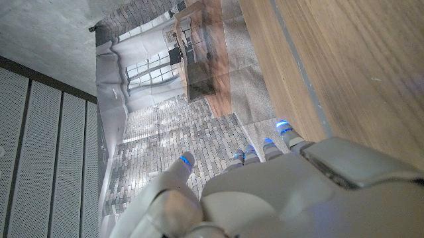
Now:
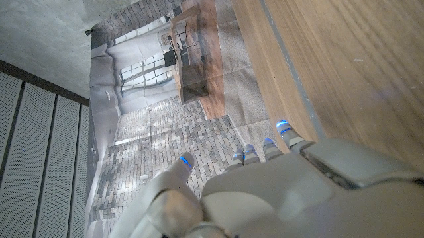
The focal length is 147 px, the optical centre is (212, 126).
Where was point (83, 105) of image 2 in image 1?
[89, 102]
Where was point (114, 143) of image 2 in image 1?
[123, 141]
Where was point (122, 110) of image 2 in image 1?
[130, 108]
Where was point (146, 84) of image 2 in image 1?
[152, 82]
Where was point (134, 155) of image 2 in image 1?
[143, 152]
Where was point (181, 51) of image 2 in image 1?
[186, 48]
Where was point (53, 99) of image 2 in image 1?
[59, 96]
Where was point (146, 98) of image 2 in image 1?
[152, 96]
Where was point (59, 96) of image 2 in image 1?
[65, 94]
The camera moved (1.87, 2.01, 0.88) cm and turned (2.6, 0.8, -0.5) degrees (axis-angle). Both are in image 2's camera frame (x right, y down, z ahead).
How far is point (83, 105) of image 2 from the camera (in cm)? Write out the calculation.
Match in image 1: (89, 102)
Lens distortion: small
Corrected for the turn = (89, 102) rotated by (-2.6, -0.8, 0.5) degrees = (86, 107)
Disparity in x = 86 - 83 = 3 px, too small to triangulate
Depth by eye ≈ 146.5 cm
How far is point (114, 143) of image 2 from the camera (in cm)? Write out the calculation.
Match in image 1: (123, 141)
Lens distortion: small
Corrected for the turn = (123, 141) rotated by (-2.6, -0.8, 0.5) degrees = (120, 147)
Disparity in x = 120 - 114 = 6 px, too small to triangulate
Depth by eye ≈ 67.3 cm
